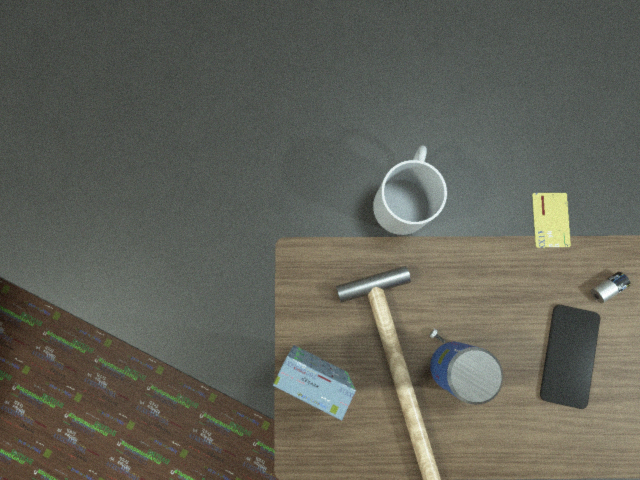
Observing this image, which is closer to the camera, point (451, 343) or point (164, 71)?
point (451, 343)

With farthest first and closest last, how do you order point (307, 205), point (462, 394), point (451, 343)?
point (307, 205) > point (451, 343) > point (462, 394)

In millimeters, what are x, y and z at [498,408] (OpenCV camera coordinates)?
(268, 253, 779)

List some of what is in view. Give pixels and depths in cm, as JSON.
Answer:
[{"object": "battery", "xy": [610, 287], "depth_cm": 77.7}, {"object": "card", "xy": [551, 220], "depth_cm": 81.4}]

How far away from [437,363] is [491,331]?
11.4cm

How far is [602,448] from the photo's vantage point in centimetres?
77.2

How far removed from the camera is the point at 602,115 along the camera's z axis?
837 mm

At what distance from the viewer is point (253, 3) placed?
33.77 inches

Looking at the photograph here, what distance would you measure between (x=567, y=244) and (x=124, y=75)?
0.754 meters

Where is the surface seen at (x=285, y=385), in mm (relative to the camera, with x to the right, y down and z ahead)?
(-41, 172, 612)

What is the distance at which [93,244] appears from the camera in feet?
2.646

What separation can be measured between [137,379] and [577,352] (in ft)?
3.875

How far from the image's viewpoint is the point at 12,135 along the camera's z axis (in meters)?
0.827

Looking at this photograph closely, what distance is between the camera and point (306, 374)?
61.4cm

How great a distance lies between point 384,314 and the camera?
770mm

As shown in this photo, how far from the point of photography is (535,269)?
80.5 cm

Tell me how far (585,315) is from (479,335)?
16.3cm

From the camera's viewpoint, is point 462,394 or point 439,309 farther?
point 439,309
